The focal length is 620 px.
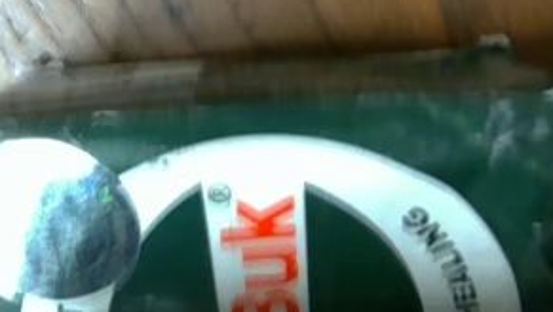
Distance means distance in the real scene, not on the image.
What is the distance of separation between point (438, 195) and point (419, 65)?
0.058ft

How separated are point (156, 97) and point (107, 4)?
0.065 ft

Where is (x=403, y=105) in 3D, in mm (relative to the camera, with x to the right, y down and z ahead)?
(12, -5, 60)

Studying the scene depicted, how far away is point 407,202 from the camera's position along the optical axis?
6.2cm

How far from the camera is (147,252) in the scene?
0.063 metres

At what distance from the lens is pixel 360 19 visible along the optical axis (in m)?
0.078

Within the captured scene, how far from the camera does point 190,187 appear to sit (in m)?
0.061

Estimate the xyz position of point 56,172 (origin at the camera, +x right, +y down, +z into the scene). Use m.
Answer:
(-0.022, 0.002, 0.061)

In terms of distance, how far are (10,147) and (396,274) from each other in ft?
0.135

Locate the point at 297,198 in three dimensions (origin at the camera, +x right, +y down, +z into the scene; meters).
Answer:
(0.002, 0.004, 0.062)

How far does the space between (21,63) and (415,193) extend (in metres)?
0.052

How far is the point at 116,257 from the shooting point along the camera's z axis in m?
0.063

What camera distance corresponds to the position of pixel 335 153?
0.061m

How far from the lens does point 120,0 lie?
3.00 inches

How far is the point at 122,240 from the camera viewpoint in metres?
0.063

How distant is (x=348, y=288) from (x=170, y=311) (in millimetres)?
19

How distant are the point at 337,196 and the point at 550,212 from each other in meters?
0.021

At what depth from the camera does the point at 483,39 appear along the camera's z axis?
0.079m
